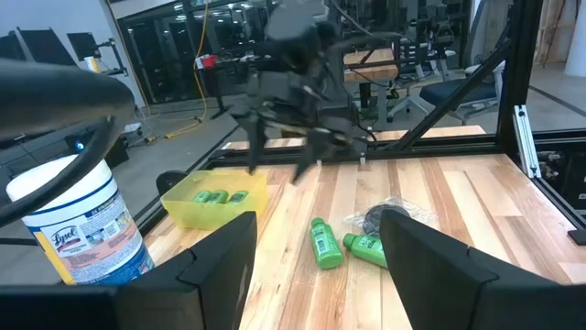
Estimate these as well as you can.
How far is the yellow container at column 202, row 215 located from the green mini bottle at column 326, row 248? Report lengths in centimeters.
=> About 25.2 centimeters apart.
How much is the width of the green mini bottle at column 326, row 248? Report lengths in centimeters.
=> Just about 3.5 centimeters.
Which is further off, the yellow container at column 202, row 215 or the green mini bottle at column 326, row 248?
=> The more distant is the yellow container.
